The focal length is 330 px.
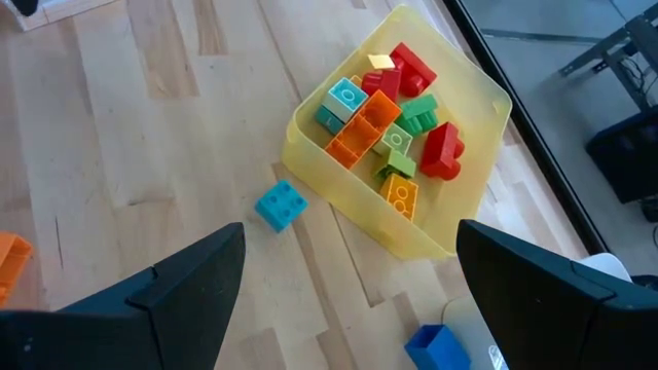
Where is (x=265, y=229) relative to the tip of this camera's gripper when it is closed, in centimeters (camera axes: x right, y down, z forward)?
(-6.4, 2.2, 18.3)

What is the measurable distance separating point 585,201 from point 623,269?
85.48 inches

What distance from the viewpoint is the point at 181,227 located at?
0.866 feet

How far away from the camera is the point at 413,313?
1.043 ft

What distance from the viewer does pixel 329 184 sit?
0.299m

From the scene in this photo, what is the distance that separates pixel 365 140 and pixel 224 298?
256mm

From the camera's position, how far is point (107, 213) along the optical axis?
24.7 centimetres

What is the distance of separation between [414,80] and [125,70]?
31.4 centimetres

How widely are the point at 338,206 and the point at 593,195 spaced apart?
248.6 centimetres

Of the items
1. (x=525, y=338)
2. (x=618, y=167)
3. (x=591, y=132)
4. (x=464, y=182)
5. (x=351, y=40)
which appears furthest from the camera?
(x=591, y=132)

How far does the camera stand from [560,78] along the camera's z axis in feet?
8.529

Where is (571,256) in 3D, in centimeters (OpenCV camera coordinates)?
(33.0, 9.9, 44.8)

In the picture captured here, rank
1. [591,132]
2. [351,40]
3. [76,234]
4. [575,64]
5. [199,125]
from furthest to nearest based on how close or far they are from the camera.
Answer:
[575,64]
[591,132]
[351,40]
[199,125]
[76,234]

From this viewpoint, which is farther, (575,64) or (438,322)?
(575,64)

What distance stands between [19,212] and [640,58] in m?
3.578

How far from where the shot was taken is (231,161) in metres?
0.304

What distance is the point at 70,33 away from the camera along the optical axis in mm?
289

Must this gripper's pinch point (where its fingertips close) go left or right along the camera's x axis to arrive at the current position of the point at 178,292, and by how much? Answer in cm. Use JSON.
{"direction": "left", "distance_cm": 4.0}

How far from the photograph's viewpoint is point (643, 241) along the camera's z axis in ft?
7.057

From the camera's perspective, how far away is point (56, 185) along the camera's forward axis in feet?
0.789

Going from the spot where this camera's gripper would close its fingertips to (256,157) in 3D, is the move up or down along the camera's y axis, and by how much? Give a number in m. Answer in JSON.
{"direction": "up", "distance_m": 0.043}

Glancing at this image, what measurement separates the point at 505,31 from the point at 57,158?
302.6 centimetres

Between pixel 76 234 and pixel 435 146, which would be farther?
pixel 435 146

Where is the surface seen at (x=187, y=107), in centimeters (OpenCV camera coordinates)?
(-12.9, -7.0, 30.7)

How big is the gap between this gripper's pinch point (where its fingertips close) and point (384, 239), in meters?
0.220

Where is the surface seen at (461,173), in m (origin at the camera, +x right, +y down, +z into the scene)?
(0.154, -0.012, 0.386)

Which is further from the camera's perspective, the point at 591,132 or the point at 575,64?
the point at 575,64
